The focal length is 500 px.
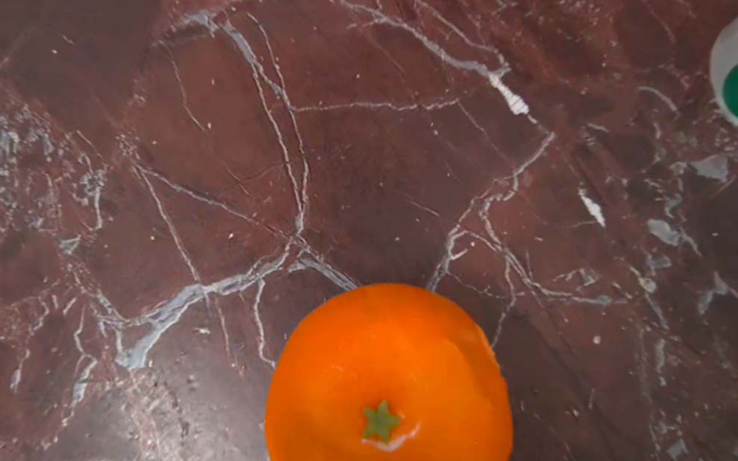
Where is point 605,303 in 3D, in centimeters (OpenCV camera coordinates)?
(9.0, 2.6, 19.0)

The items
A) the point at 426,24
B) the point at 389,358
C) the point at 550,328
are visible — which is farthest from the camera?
the point at 426,24

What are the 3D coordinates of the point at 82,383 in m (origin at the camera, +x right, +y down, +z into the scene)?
(-0.111, 0.056, 0.193)

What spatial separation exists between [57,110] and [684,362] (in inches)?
10.60

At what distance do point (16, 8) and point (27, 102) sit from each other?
43 mm

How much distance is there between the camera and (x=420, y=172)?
20.3 centimetres

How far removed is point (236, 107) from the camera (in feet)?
0.70

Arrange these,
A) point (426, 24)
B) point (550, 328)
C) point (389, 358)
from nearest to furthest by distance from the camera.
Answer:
point (389, 358) < point (550, 328) < point (426, 24)

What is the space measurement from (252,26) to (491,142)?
0.369 ft

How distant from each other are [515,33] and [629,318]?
117 millimetres

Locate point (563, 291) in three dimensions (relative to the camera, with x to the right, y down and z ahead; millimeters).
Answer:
(75, 22, 192)

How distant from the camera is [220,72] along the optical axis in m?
0.21

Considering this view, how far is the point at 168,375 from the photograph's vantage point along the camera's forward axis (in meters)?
0.19

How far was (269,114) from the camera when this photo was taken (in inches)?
8.30

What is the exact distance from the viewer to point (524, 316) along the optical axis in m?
0.19

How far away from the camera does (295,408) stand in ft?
0.46

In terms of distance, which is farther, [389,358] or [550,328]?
[550,328]

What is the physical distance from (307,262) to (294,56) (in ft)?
0.27

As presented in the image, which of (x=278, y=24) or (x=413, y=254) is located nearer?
(x=413, y=254)

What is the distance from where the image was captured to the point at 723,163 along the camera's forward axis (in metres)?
0.20

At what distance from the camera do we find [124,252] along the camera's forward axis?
0.20 meters

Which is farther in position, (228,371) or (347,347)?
(228,371)

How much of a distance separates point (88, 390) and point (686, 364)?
22.7cm
